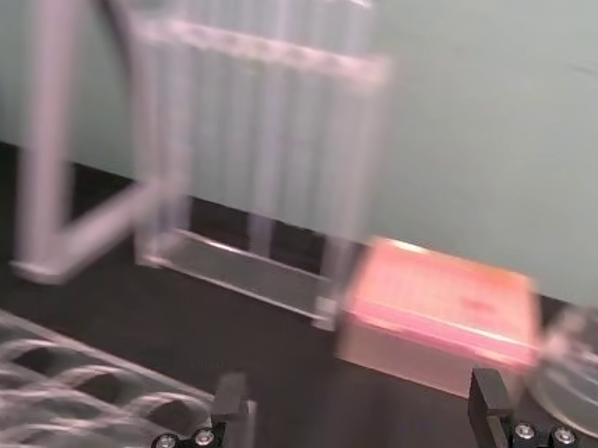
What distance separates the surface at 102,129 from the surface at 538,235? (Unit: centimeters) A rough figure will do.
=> approx. 72 cm
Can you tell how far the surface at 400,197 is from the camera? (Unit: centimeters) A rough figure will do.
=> approx. 81 cm
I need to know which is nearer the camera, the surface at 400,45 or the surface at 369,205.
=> the surface at 400,45
